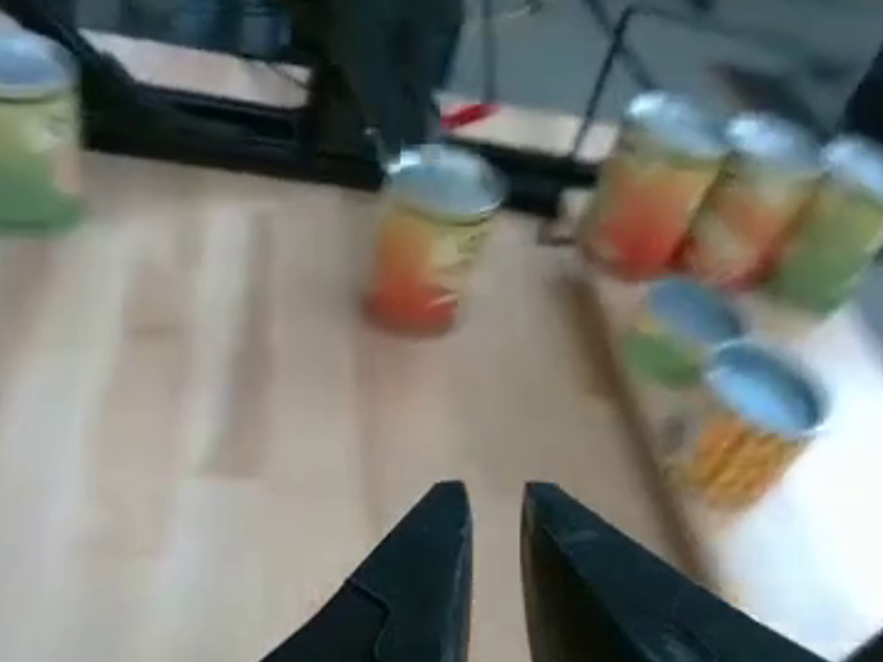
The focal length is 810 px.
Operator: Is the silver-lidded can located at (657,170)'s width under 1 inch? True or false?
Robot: false
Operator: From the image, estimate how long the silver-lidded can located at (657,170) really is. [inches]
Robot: 4.6 inches
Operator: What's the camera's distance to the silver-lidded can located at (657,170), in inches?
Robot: 19.0 inches
